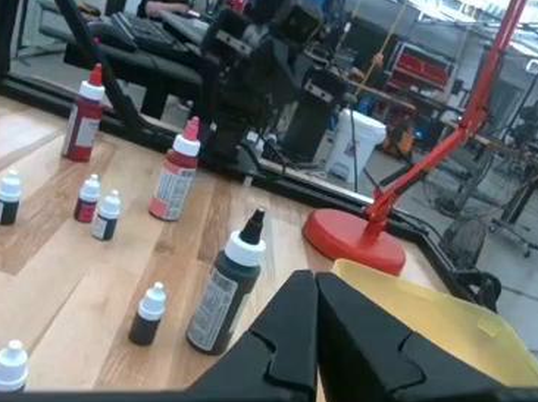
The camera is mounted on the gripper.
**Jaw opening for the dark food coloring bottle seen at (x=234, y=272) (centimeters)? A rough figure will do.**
Looks like 3cm.

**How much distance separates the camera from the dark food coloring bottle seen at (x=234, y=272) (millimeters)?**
It's 337mm away.

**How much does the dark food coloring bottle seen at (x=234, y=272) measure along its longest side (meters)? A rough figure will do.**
Maybe 0.12m.

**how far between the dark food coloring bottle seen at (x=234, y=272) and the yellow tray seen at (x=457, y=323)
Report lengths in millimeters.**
approx 262mm

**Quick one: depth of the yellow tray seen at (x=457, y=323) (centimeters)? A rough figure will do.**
About 47cm from the camera.

